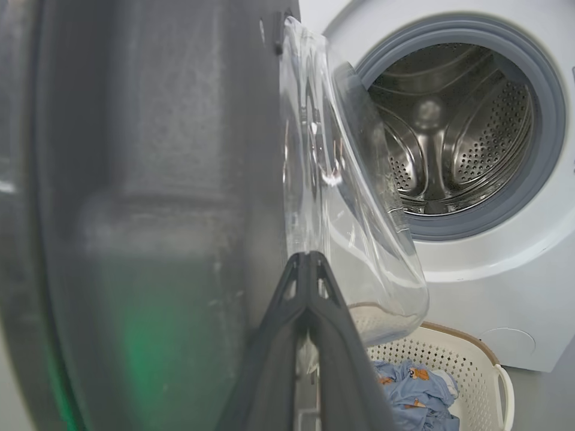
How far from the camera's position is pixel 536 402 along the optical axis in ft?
1.657

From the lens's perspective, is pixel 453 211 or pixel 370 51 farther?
pixel 453 211

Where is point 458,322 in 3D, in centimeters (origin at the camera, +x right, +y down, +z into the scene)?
(32.6, 20.6, 53.8)

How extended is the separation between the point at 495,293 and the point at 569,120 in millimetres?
295

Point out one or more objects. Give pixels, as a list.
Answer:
- washing machine door (142,179)

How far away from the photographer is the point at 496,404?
1.343 ft

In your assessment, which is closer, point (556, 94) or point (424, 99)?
point (556, 94)

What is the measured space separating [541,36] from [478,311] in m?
0.440

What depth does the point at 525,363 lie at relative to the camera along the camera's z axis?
0.529 meters

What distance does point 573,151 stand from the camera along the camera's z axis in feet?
1.165

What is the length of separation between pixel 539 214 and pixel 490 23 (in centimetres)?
28.3

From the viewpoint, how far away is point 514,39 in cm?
32.1

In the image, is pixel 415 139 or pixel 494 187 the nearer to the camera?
pixel 494 187

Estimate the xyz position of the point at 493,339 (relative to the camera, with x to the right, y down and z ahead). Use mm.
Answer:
(393, 238, 528)

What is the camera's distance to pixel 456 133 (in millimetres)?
676

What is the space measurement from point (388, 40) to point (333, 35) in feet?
0.241

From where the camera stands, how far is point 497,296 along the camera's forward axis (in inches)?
18.90

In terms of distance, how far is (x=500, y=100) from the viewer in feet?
1.984
